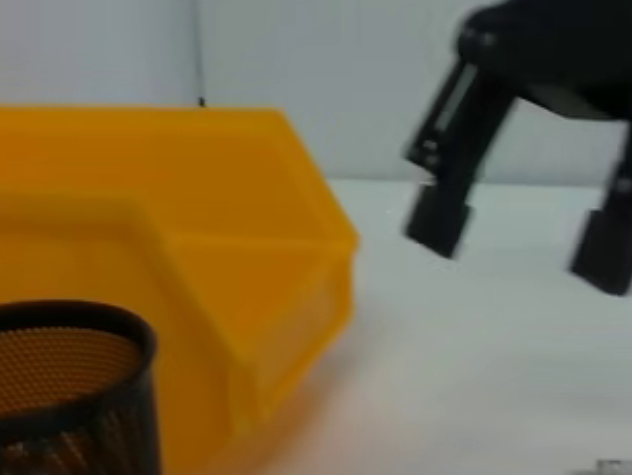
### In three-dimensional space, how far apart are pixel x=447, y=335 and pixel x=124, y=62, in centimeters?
I get 30.9 centimeters.

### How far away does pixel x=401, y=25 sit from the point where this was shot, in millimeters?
Maybe 854 millimeters.

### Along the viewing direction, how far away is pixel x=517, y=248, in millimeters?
Pixel x=517, y=248 sits about 735 millimeters away.

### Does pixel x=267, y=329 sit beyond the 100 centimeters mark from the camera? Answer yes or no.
no

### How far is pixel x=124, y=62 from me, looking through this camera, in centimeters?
Around 80.5 centimeters.

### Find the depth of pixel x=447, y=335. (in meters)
Roughly 0.618 meters.

